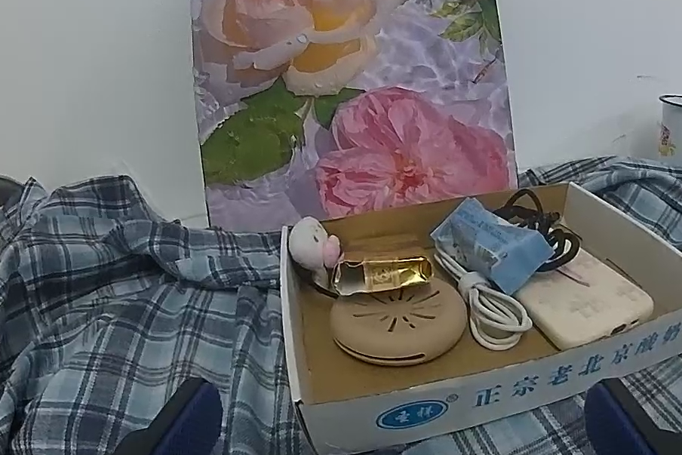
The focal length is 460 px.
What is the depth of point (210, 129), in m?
0.400
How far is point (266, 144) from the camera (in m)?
0.408
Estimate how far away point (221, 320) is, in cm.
30.2
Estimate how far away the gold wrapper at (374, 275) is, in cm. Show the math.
True size ≈ 5.8 cm
Edges: (332, 277), (432, 273)
Size in pixels = √((432 - 332)² + (277 - 273)²) = 100 px
Distance = focal length · true size / size in pixels = 460 · 5.8 / 100 = 26.7 cm
